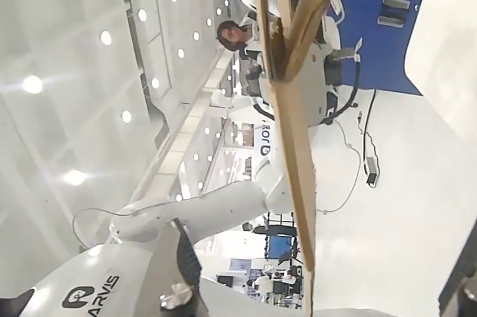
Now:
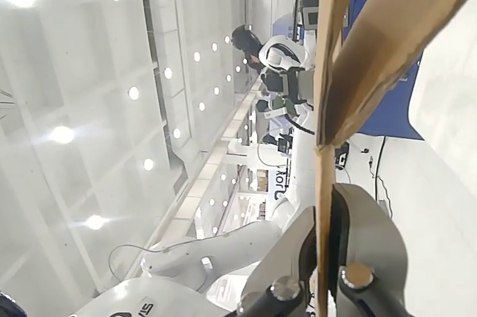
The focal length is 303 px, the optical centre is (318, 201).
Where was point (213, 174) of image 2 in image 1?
[196, 128]
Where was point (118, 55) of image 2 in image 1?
out of view
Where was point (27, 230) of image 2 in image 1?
[3, 188]
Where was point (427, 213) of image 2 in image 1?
[415, 171]
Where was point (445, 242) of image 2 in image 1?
[432, 201]
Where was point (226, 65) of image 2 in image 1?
[206, 7]
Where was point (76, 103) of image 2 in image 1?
[43, 49]
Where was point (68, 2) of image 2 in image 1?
out of view
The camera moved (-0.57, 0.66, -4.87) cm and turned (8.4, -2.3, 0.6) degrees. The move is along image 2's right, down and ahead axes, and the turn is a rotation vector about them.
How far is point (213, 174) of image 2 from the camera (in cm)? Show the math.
Same point in image 1: (196, 128)
Lens distortion: small
Without the rotation = (196, 128) rotated by (-8.4, 2.3, -0.6) degrees = (212, 176)
Disparity in y = 176 - 174 = 2 px, too small to triangulate
Depth ≈ 616.1 cm
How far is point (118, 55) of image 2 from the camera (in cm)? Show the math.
Same point in image 1: out of view, so can't triangulate
Depth ≈ 414.6 cm
